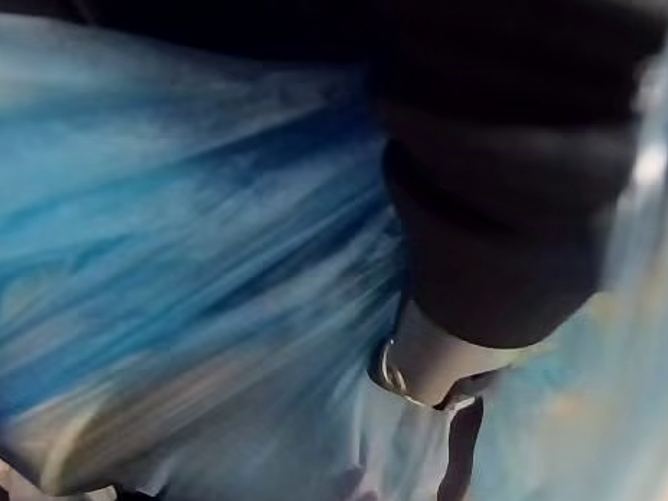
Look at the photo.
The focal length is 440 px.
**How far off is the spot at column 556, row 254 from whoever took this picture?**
7.6 centimeters, roughly.

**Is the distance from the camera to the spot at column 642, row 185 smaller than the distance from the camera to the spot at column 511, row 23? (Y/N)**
N

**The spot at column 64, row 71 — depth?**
Looks like 10.8 centimeters.

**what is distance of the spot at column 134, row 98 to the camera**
About 11.1 centimeters.

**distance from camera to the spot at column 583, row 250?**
Roughly 7.4 centimeters.

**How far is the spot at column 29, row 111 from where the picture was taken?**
Around 12.2 centimeters.

